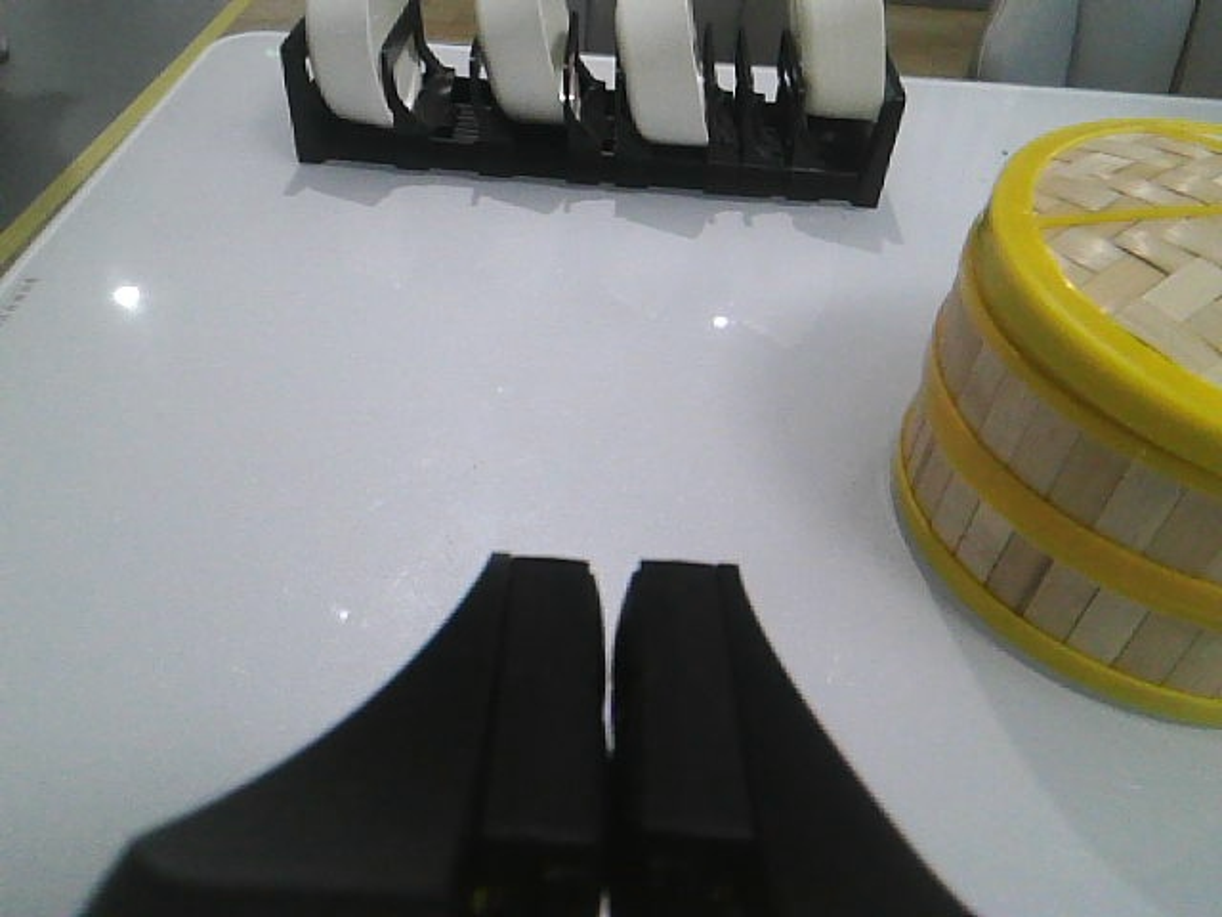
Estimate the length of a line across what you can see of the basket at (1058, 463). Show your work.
True size ≈ 22.4 cm
Edges: (1058, 132), (1058, 671)
Size in the image = 671 − 132 = 539 px
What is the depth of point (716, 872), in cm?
7.3
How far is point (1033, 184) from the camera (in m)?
0.374
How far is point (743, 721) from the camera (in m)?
0.087
